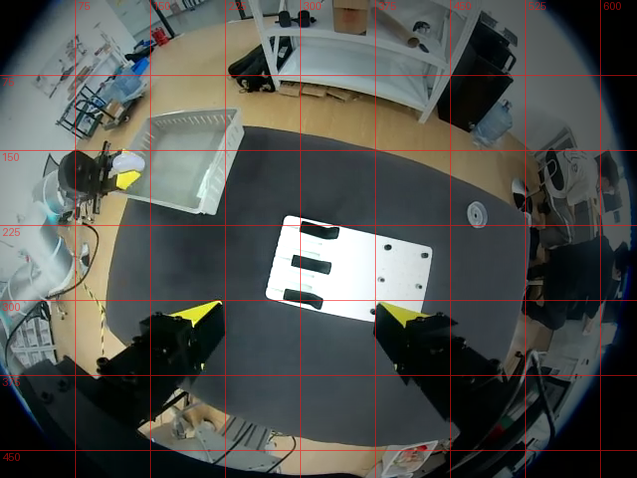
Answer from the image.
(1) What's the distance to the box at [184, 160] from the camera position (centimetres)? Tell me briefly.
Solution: Approximately 45.4 centimeters.
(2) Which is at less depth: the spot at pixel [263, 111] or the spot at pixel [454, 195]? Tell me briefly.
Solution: The spot at pixel [454, 195], I think.
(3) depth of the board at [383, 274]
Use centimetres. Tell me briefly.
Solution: Estimated at 36.3 centimeters.
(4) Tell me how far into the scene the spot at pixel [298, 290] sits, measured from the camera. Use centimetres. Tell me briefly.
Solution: Roughly 35.4 centimeters from the viewpoint.
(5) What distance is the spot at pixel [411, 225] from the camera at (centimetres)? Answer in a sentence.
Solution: It's 38.2 centimeters away.
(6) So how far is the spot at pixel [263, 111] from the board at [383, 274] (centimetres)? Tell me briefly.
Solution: About 146.0 centimeters, straight-line.
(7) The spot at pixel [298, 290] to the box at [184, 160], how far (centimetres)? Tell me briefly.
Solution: ~42.3 centimeters
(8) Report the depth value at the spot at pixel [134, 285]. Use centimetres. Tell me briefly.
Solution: Maybe 39.9 centimeters.
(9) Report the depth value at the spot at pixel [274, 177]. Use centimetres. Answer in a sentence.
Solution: I'd estimate 42.1 centimeters.
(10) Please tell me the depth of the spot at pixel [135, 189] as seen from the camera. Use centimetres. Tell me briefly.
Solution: 43.9 centimeters, roughly.
